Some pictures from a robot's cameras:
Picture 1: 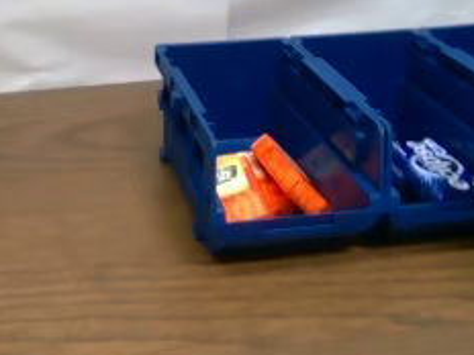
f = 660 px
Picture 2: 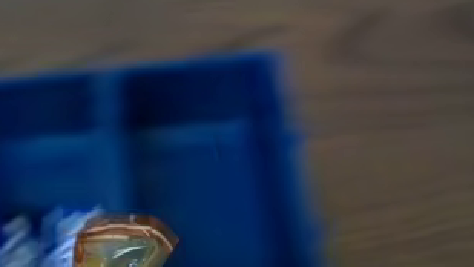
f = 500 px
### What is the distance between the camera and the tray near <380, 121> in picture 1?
390 mm

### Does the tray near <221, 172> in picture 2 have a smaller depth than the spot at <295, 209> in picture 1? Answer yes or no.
yes

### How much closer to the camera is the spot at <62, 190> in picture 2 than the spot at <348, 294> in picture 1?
62 mm

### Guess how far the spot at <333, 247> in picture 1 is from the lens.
426 mm

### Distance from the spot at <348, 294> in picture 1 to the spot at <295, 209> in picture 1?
62 mm

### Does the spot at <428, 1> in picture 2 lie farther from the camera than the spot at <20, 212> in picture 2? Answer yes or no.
yes

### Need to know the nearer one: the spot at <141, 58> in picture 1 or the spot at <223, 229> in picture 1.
the spot at <223, 229> in picture 1

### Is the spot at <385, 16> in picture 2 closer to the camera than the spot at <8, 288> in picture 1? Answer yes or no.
no

